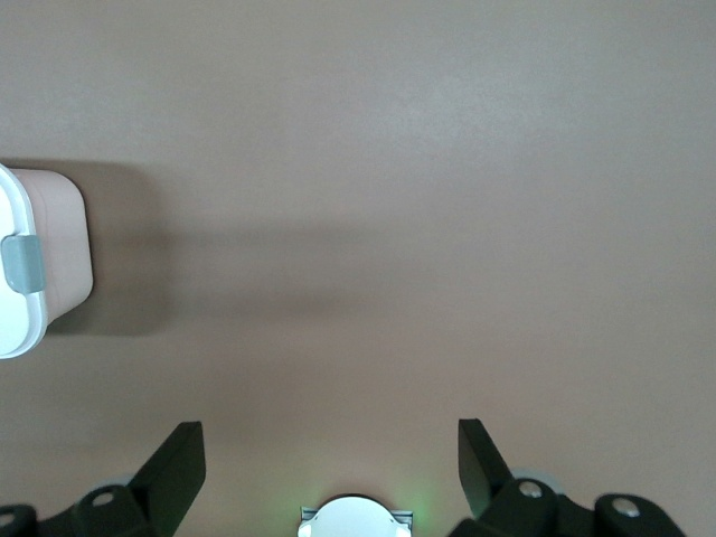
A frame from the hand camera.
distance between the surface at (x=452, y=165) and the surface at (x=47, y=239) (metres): 0.498
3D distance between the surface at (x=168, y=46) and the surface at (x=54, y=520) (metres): 0.593
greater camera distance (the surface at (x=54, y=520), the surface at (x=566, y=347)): surface at (x=566, y=347)
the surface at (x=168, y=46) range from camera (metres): 0.552
